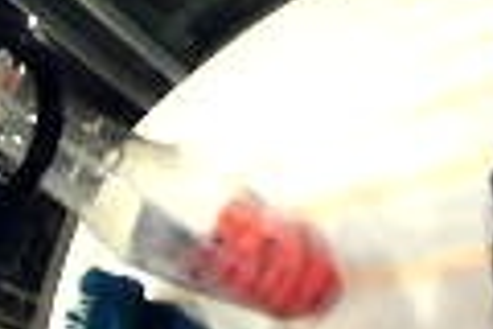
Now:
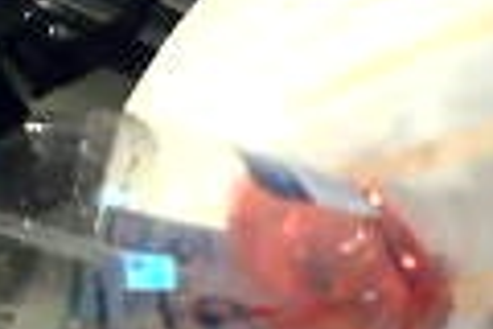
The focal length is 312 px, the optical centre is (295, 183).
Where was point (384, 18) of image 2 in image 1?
[325, 115]
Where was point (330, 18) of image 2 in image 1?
[291, 110]
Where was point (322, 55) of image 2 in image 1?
[282, 136]
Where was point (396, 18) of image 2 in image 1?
[333, 116]
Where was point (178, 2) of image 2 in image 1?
[169, 68]
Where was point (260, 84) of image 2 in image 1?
[235, 151]
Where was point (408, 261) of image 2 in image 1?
[314, 257]
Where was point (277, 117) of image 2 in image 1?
[244, 176]
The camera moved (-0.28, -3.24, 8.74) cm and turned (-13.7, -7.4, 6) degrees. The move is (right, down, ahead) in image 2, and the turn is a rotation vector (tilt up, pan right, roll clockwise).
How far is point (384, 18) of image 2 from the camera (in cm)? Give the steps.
Match in image 1: (325, 115)
Lens distortion: too large to triangulate
Depth by eye ≈ 19.0 cm
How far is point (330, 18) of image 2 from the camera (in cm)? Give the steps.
Match in image 1: (291, 110)
Lens distortion: too large to triangulate
Depth by eye ≈ 23.3 cm
